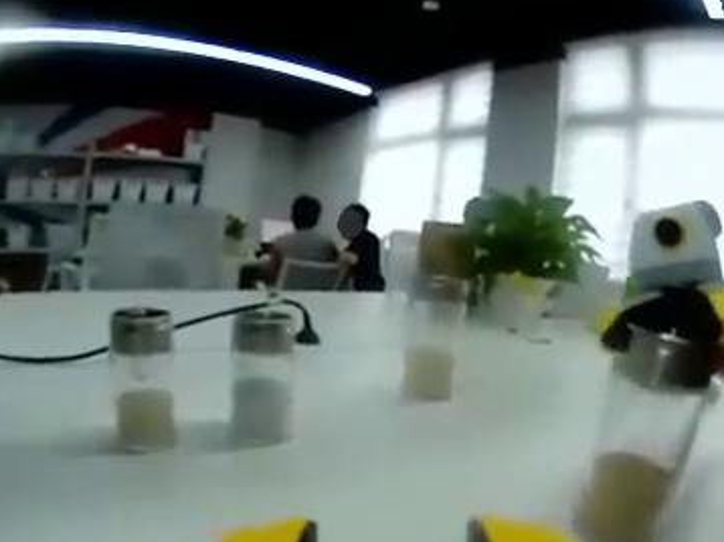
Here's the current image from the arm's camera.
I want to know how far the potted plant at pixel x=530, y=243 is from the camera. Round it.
I'd estimate 104 cm.
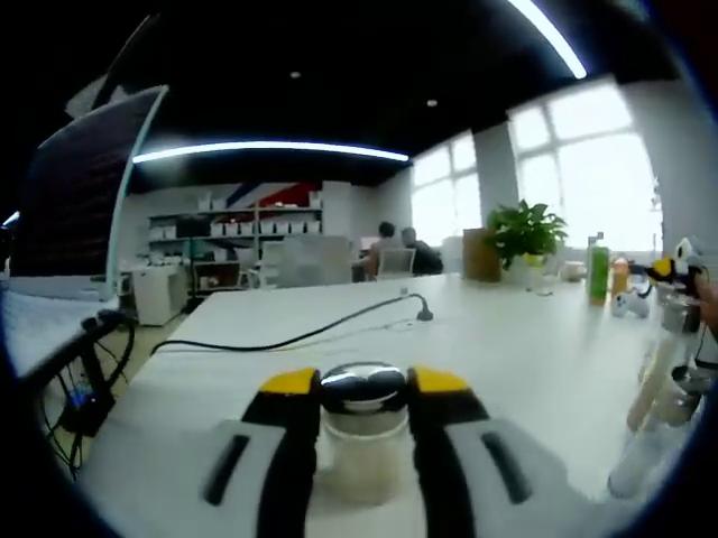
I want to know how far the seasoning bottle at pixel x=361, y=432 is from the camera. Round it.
I'd estimate 8 cm.
